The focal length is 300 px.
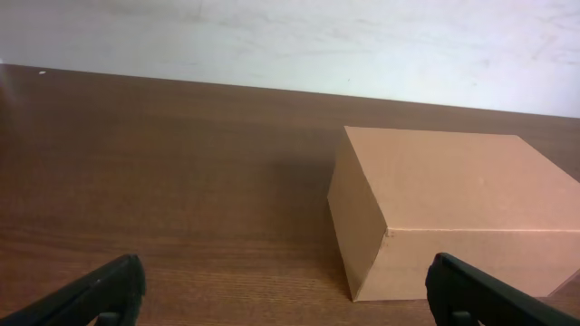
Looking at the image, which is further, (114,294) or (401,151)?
(401,151)

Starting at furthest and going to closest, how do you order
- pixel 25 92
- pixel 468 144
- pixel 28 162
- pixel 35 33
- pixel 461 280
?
1. pixel 35 33
2. pixel 25 92
3. pixel 28 162
4. pixel 468 144
5. pixel 461 280

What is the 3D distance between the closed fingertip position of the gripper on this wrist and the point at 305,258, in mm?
201

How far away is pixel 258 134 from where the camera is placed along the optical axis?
0.46 m

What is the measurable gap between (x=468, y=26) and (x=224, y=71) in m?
0.47

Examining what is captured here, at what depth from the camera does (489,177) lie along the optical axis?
0.843 feet

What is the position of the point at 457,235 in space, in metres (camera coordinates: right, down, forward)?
(0.118, 0.052, 0.209)

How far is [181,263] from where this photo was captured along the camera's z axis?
10.61 inches

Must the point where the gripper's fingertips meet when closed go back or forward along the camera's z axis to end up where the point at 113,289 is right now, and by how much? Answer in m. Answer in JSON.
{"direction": "back", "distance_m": 0.017}

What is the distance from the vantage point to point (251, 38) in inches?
21.90

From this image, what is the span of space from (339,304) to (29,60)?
73.6 centimetres

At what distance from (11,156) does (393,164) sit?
454 millimetres

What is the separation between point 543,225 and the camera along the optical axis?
215mm

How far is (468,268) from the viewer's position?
7.9cm

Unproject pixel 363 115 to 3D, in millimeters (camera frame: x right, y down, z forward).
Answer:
(136, -91, 556)

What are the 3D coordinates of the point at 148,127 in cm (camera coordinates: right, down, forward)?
(-21.9, -5.6, 44.8)

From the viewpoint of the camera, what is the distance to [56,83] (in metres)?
0.54

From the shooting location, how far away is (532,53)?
56.7cm

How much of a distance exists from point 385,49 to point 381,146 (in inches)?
14.25

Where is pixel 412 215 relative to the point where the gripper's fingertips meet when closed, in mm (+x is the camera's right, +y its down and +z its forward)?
(89, 4, 117)

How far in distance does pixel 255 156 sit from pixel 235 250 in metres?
0.16

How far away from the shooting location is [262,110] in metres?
0.53

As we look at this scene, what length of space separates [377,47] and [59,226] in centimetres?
55.9

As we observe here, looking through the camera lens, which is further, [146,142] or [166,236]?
[146,142]

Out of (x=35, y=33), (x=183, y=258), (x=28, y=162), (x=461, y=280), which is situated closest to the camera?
(x=461, y=280)

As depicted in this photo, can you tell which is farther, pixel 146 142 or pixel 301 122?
pixel 301 122

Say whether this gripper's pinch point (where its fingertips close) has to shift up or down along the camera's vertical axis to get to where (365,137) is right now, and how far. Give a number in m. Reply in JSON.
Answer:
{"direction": "up", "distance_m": 0.060}
